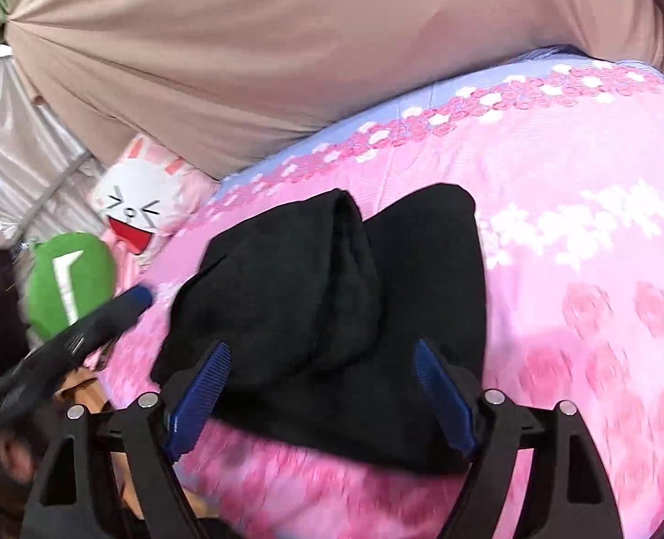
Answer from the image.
1. Looking at this photo, what's the depth of the surface at (192,404)? [cm]
Approximately 7.3 centimetres.
2. I need to know: is the surface at (208,215) nearer the camera than the surface at (392,76) is? Yes or no?
No.
3. How much distance lies between the rabbit-face pillow at (138,207) and the surface at (322,118), point to point? [cm]
Approximately 59.8 centimetres.
4. Looking at this photo, is the surface at (322,118) farther from the camera than the rabbit-face pillow at (138,207)? Yes or no?
No.
5. Ranking the surface at (406,99) and the surface at (90,250) by distance from the camera, which comes out farther?
The surface at (90,250).
